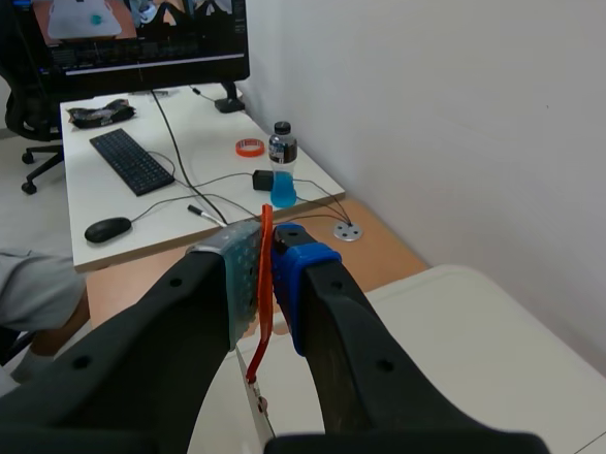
sensor-to-surface at [38, 90] distance:
212.6 cm.
distance camera to the surface at [346, 125]:
105.4 cm.
farthest of the surface at [367, 193] and the surface at [368, 21]:
The surface at [367, 193].
sensor-to-surface at [105, 330] distance:
7.1 cm.
depth to the surface at [159, 33]:
117.2 cm.
distance camera to the surface at [76, 80]:
115.5 cm.
point-to-point distance the surface at [368, 21]–the surface at [159, 33]:
65.3 cm.
